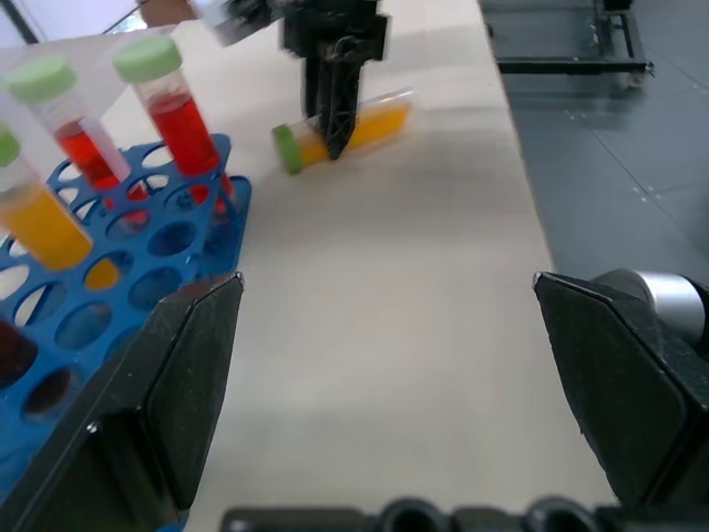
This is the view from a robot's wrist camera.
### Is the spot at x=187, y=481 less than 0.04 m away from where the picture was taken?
no

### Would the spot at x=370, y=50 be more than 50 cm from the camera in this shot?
no

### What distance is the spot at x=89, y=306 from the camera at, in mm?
218 mm

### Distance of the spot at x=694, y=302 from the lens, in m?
0.292 m

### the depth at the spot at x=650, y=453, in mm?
65 mm

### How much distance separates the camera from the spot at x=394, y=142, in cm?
34.2 cm

